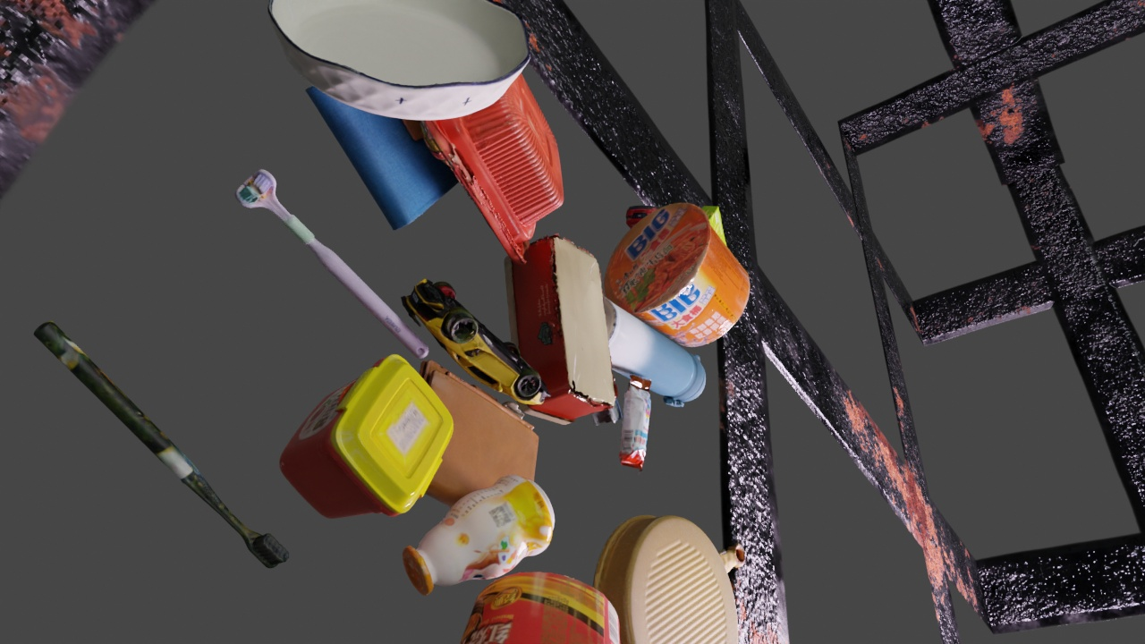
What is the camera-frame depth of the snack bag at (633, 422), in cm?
88.3
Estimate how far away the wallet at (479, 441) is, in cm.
65.7
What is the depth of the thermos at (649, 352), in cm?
92.8
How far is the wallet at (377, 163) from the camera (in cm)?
69.5
